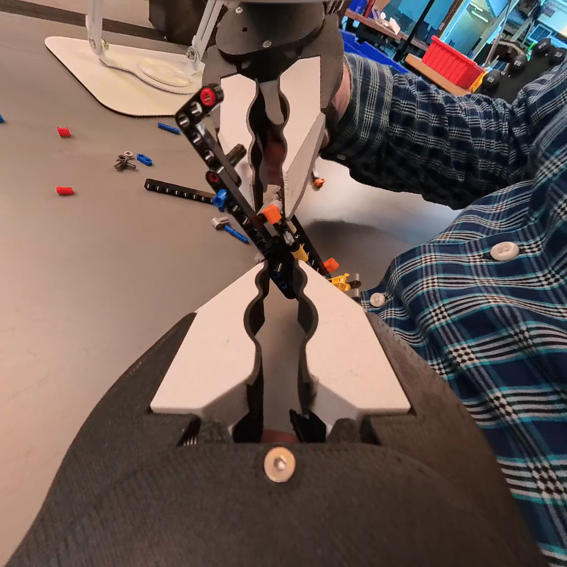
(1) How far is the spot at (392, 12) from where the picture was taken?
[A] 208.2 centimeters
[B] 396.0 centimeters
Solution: [B] 396.0 centimeters
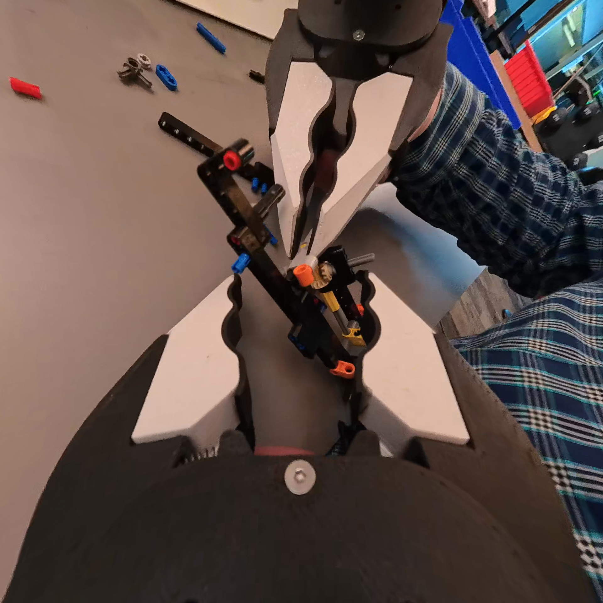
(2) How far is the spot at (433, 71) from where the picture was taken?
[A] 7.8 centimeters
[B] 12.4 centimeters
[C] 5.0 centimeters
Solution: [B] 12.4 centimeters
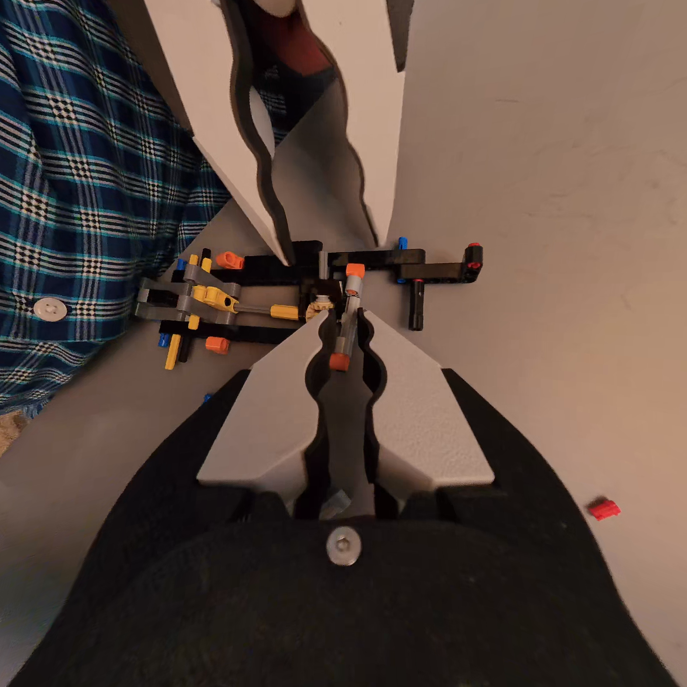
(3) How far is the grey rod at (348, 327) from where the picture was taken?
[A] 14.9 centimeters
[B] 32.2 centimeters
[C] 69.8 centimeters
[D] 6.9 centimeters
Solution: [A] 14.9 centimeters
